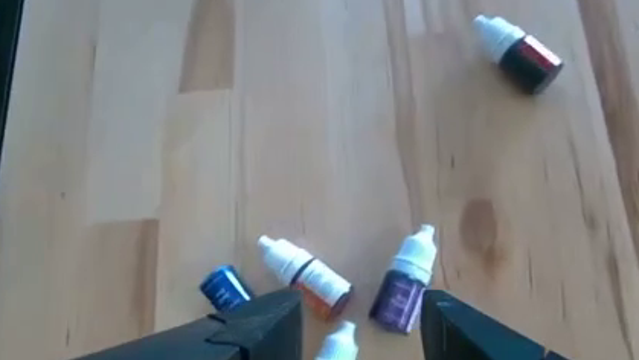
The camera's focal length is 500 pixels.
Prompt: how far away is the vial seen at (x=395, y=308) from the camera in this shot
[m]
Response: 0.206

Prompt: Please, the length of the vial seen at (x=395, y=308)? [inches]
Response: 2.0

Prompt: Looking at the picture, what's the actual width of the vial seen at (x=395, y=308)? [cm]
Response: 1.7

